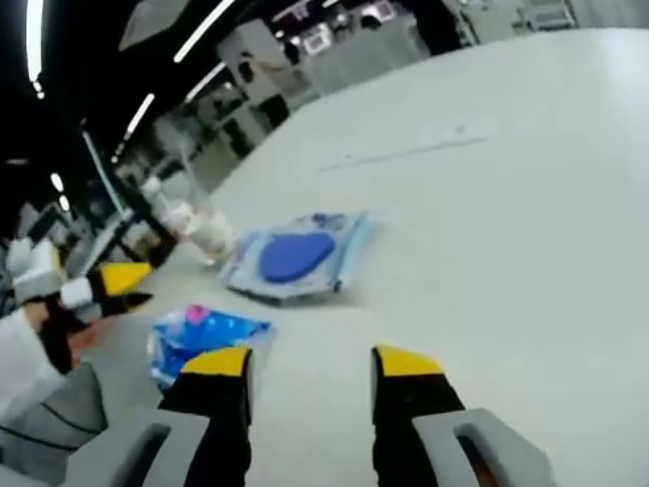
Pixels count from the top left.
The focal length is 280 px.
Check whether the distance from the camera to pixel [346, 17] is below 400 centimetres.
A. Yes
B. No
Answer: A.
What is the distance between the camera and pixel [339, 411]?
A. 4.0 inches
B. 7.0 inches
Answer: B.
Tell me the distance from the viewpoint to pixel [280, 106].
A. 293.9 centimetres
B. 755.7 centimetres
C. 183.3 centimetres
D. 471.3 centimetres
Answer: A.
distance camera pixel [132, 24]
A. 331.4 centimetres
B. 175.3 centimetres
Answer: B.
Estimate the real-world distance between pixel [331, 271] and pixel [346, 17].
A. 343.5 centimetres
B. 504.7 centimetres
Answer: A.
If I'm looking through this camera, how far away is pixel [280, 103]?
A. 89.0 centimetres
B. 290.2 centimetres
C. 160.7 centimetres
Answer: B.
